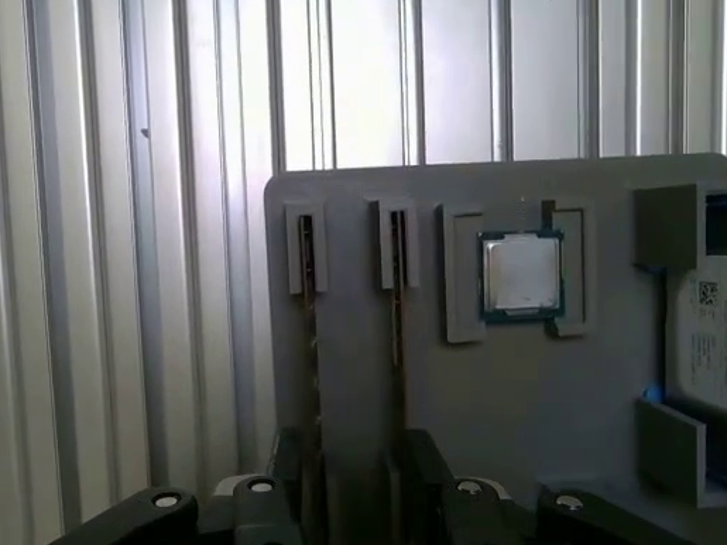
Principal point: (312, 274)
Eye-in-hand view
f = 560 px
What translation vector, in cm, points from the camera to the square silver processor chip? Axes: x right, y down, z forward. 8.4, -0.4, 22.7
